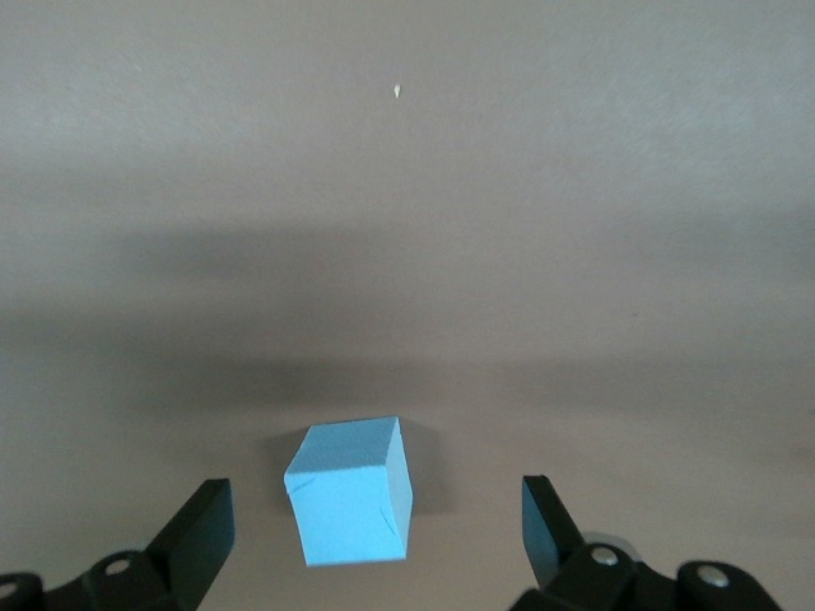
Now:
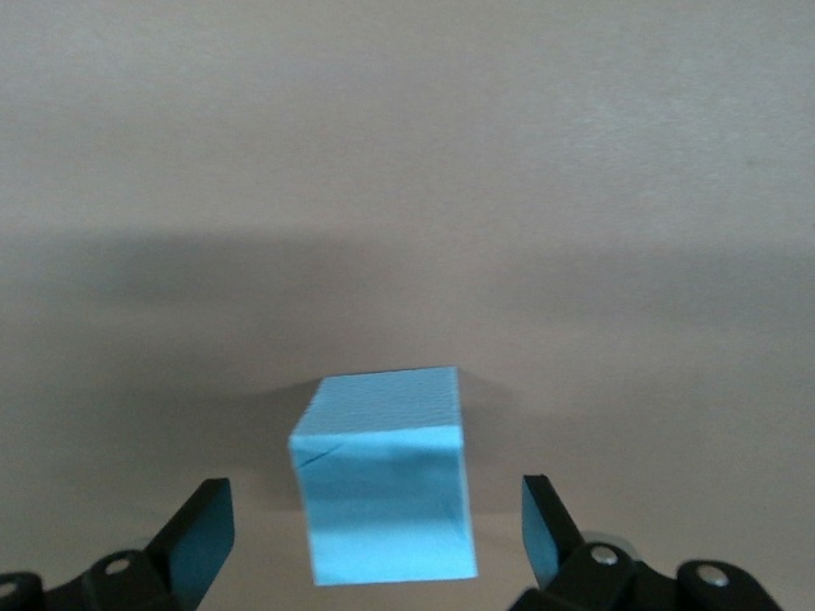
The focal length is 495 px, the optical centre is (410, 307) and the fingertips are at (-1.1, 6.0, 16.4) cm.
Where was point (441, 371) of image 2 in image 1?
[387, 420]
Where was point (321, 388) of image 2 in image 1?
[307, 436]
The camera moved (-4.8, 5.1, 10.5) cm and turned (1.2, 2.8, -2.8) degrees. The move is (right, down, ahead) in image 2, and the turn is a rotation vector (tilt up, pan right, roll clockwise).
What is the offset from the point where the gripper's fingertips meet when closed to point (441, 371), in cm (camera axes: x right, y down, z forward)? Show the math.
Match in image 1: (387, 420)
Lens distortion: small
Corrected for the turn = (387, 420) rotated by (-1.2, -2.8, 2.8) degrees = (357, 430)
Parallax in x = 357 − 441 = -84 px
Pixels from centre = 357 − 410 = -53 px
Depth = (focal length × move right − pixels from centre × move ahead) ÷ parallax = (495 × (-4.8) − (-53) × 10.5) ÷ (-84) = (-2376 − (-556.5)) ÷ (-84) = -1819.5 ÷ (-84) = 21.7 cm
Right of the camera = (x − centre x) × depth ÷ focal length = (441 − 410) × 21.7 ÷ 495 = 1.4 cm
Down from the camera = (y − centre y) × depth ÷ focal length = (371 − 307) × 21.7 ÷ 495 = 2.8 cm
From the fingertips = (right, down, depth) − fingertips = (1.4, 2.8, 21.7) − (-1.1, 6.0, 16.4) = (2.5, -3.2, 5.3) cm
Between the fingers? no
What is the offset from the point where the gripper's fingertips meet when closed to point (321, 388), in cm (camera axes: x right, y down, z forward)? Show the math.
Match in image 1: (307, 436)
Lens distortion: small
Corrected for the turn = (307, 436) rotated by (-1.2, -2.8, 2.8) degrees = (274, 443)
Parallax in y = 443 − 388 = 55 px
Pixels from centre = 443 − 307 = 136 px
Depth = (focal length × move down − pixels from centre × move ahead) ÷ parallax = (495 × 5.1 − 136 × 10.5) ÷ 55 = (2524.5 − 1428) ÷ 55 = 1096.5 ÷ 55 = 19.9 cm
Right of the camera = (x − centre x) × depth ÷ focal length = (321 − 410) × 19.9 ÷ 495 = -3.6 cm
Down from the camera = (y − centre y) × depth ÷ focal length = (388 − 307) × 19.9 ÷ 495 = 3.3 cm
From the fingertips = (right, down, depth) − fingertips = (-3.6, 3.3, 19.9) − (-1.1, 6.0, 16.4) = (-2.5, -2.7, 3.5) cm
Between the fingers? no
